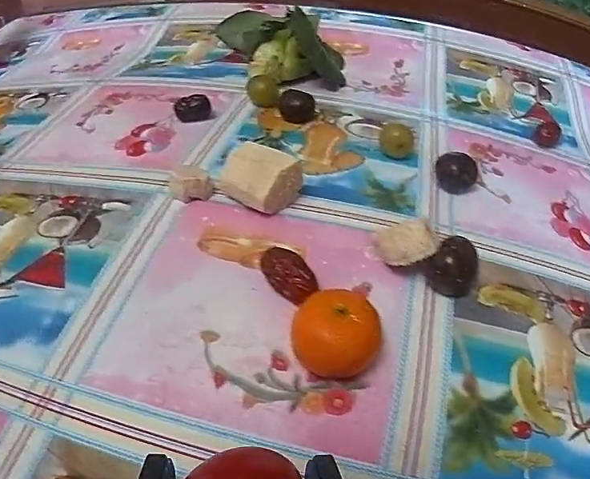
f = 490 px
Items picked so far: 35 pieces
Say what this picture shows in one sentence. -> A gripper holding something red is over a patterned tablecloth scattered with an orange citrus fruit, grapes, dark fruits, pale chunks and a leafy green vegetable.
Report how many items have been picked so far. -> 35 pieces
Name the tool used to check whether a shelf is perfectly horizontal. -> A spirit level
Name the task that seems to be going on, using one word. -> Sorting
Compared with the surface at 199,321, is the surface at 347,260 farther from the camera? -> yes
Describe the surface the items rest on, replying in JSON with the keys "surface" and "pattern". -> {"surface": "table covered with a tablecloth", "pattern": "colorful squares with fruit, flower and beach prints"}
